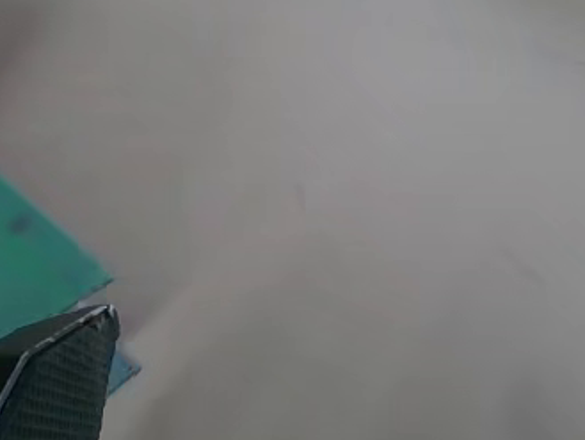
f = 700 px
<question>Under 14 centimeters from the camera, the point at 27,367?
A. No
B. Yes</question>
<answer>B</answer>
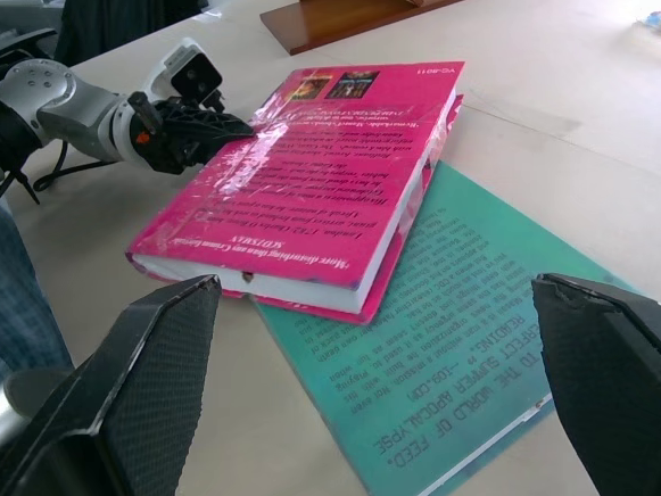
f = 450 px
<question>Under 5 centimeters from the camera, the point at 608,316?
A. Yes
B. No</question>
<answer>B</answer>
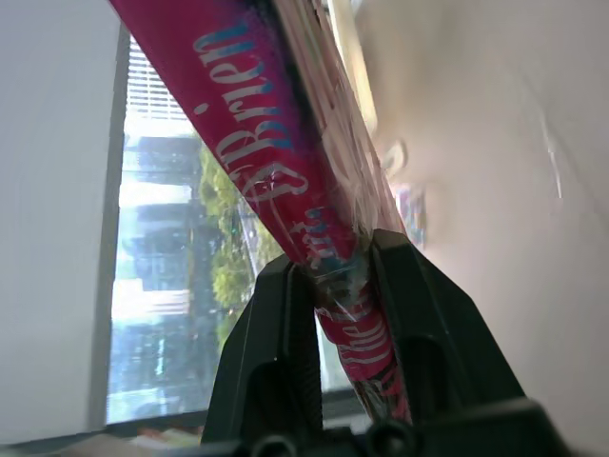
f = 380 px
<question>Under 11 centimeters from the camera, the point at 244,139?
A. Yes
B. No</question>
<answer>A</answer>
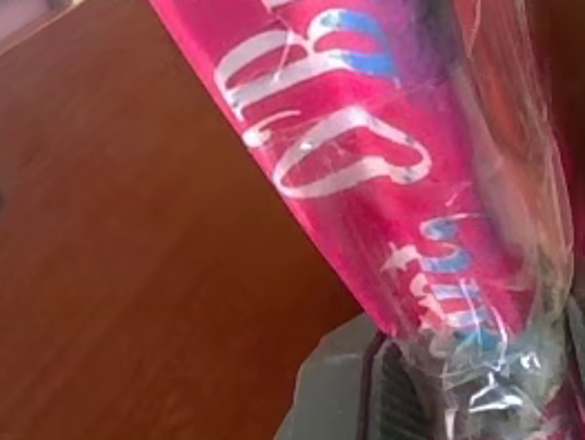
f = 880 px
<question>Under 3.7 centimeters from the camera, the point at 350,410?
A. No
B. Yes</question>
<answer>A</answer>
